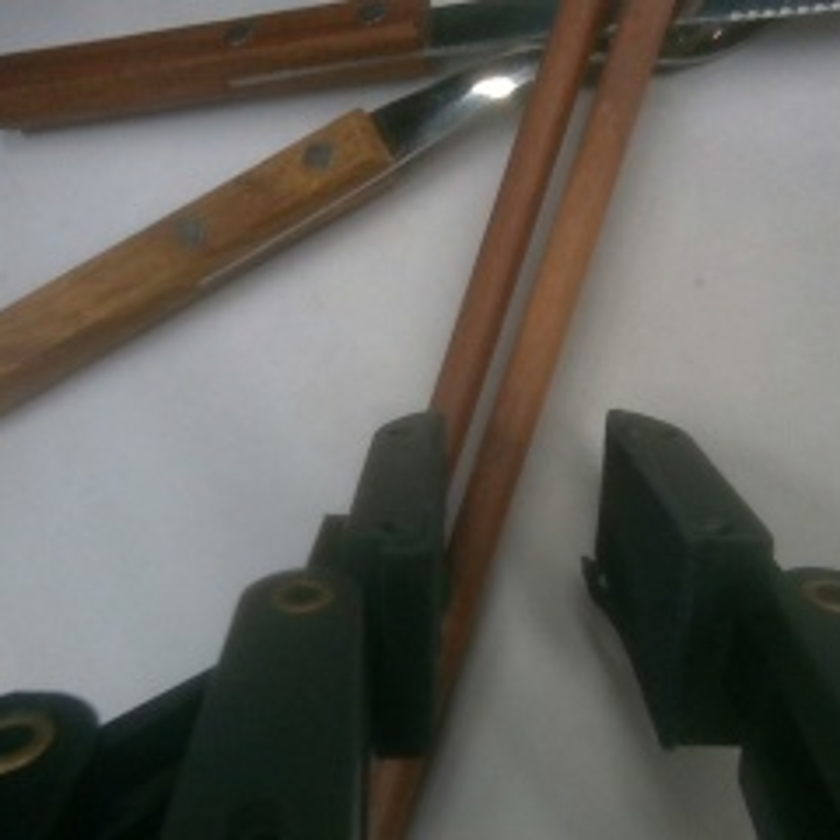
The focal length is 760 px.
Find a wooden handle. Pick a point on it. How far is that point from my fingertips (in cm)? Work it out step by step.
Where the fingertips would meet: at (514, 464), depth ≈ 11.2 cm
Wooden handle: at (85, 313), depth ≈ 13.5 cm
Forward = object depth − fingertip depth = 13.5 − 11.2 = 2.3 cm
Right of the fingertips ≈ -7.5 cm
Down from the fingertips ≈ -2.6 cm
Straight-line distance = √(forward² + right² + down²) = √(2.3² + (-7.5)² + (-2.6)²) = 8.3 cm
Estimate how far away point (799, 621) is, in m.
0.064
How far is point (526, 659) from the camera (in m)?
0.113
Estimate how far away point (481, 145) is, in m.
0.139
